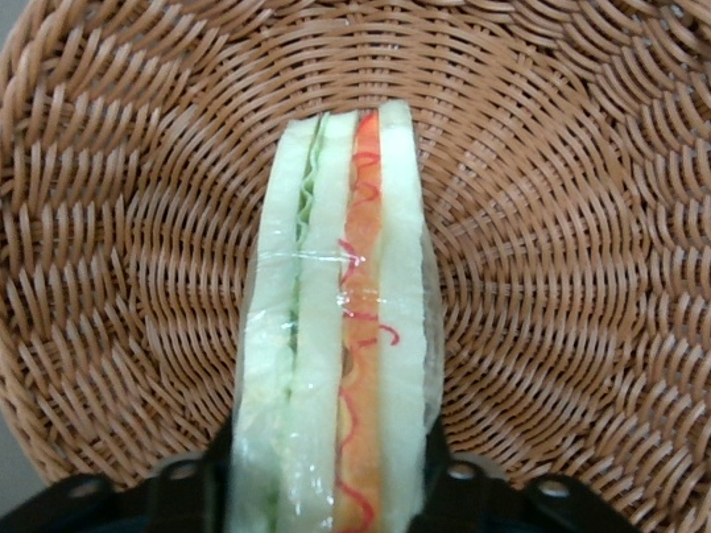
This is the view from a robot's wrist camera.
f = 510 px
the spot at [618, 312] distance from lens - 20cm
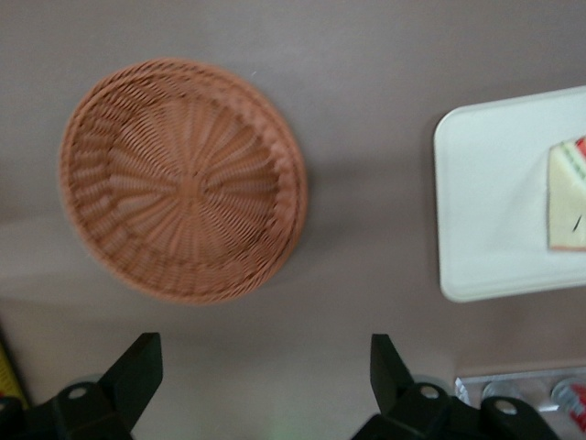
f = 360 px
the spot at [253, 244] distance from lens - 47cm
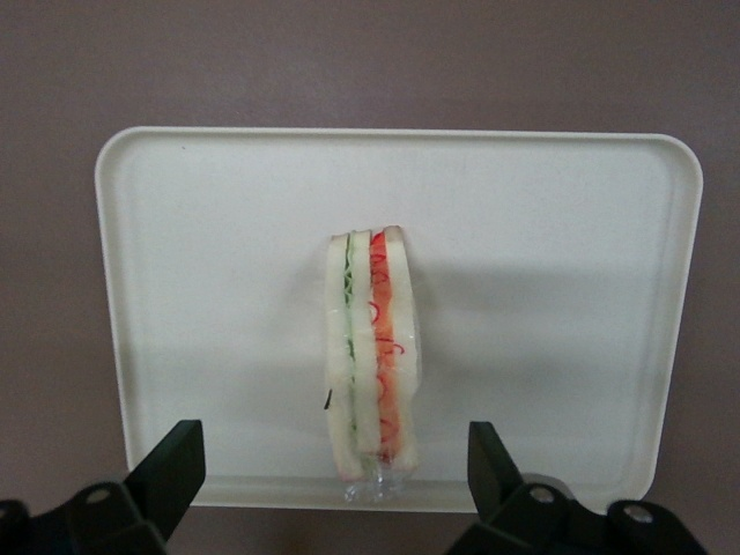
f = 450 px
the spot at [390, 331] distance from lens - 25cm
